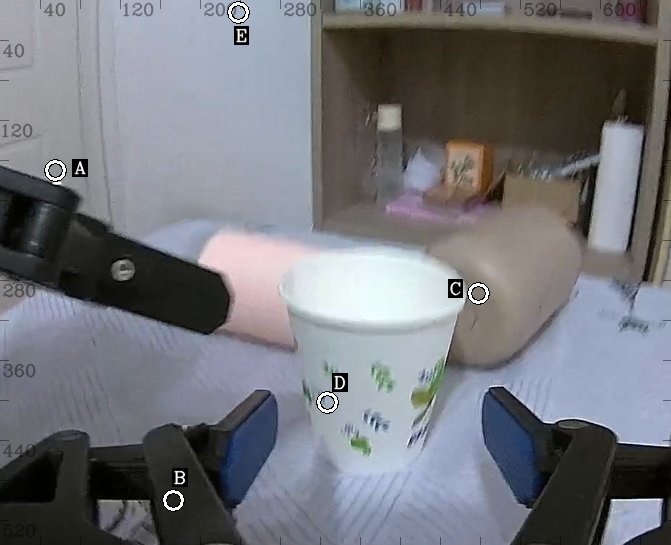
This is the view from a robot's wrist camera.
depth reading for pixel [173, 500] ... 7.0 centimetres.
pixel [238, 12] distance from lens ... 114.7 centimetres.
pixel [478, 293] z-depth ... 27.3 centimetres.
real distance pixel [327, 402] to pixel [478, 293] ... 10.6 centimetres.
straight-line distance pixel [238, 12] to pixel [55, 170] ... 62.9 centimetres.
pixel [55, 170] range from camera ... 129.5 centimetres.
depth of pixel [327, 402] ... 21.2 centimetres.
